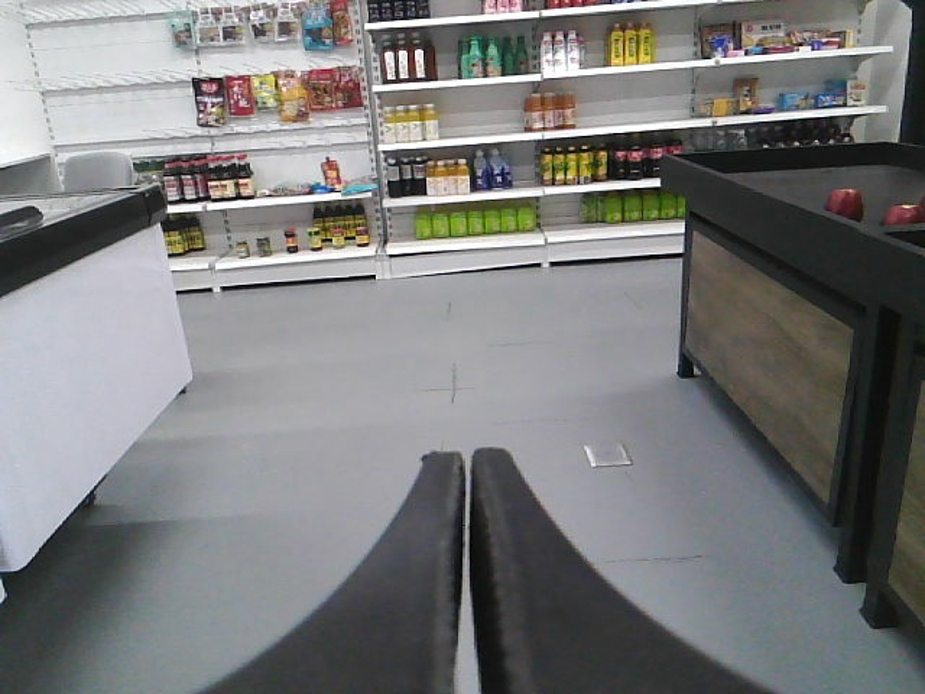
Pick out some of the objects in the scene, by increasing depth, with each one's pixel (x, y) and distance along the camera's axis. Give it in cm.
1. red apple: [847, 203], 146.7 cm
2. red apple: [905, 214], 151.7 cm
3. black wooden display counter: [807, 311], 153.7 cm
4. yellow bottle: [630, 32], 377.1 cm
5. yellow bottle: [646, 35], 377.7 cm
6. yellow bottle: [616, 36], 377.7 cm
7. green bottle: [509, 62], 392.7 cm
8. white wall shelf: [518, 193], 393.7 cm
9. red snack bag: [239, 88], 399.9 cm
10. green bottle: [492, 214], 408.4 cm
11. green bottle: [440, 221], 408.4 cm
12. green bottle: [422, 220], 408.4 cm
13. green bottle: [508, 214], 408.8 cm
14. green bottle: [526, 214], 408.9 cm
15. green bottle: [476, 223], 409.9 cm
16. green bottle: [458, 226], 410.0 cm
17. green bottle: [632, 201], 410.9 cm

